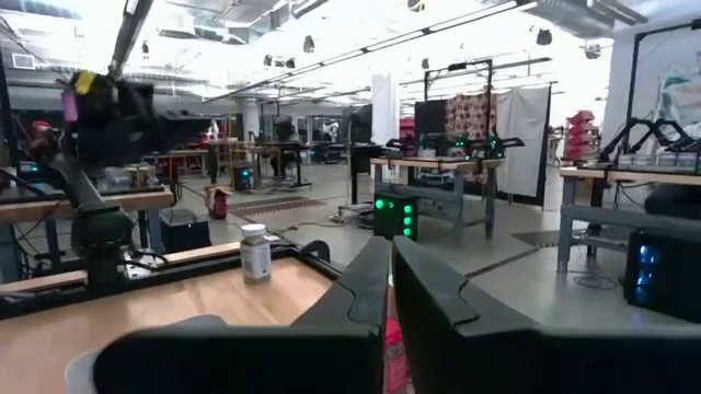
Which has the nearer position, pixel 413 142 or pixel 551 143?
pixel 413 142

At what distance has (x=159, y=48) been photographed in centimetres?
556.2

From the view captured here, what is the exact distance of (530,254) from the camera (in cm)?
348.0

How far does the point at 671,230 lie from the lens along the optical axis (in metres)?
2.228

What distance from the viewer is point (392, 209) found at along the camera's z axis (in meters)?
4.079

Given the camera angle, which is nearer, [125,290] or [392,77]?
[125,290]

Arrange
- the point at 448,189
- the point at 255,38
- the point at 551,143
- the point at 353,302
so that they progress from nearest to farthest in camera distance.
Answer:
the point at 353,302 → the point at 448,189 → the point at 551,143 → the point at 255,38

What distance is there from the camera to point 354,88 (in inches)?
245.29

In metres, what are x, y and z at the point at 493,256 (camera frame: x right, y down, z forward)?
(1.390, 0.577, 3.446)

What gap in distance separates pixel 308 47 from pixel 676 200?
524.7 cm

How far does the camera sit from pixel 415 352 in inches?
3.23

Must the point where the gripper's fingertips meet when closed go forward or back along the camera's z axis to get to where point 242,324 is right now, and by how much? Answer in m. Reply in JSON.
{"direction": "forward", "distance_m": 0.431}

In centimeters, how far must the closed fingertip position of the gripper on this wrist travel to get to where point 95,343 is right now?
56.2

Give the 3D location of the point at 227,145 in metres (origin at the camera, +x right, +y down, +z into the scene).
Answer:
(-2.053, -0.872, 5.960)

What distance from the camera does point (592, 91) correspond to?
5356 mm

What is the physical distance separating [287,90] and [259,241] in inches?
231.41

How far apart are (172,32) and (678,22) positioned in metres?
6.554

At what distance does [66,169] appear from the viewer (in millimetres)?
686

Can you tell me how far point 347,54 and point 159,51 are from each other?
2.991 metres

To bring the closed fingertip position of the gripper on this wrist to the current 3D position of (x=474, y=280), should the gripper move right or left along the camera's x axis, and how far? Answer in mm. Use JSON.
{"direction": "right", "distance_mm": 1007}

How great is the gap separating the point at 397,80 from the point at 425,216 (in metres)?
2.300

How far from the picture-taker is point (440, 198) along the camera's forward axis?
148.41 inches

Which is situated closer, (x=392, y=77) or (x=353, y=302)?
(x=353, y=302)

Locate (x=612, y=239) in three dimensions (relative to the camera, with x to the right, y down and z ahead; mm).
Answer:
(2153, 345, 2896)

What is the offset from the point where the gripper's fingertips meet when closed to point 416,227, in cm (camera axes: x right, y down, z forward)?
(76.4, 33.0, 403.5)

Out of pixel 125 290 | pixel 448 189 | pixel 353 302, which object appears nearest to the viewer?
pixel 353 302

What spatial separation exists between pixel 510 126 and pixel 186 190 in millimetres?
4989
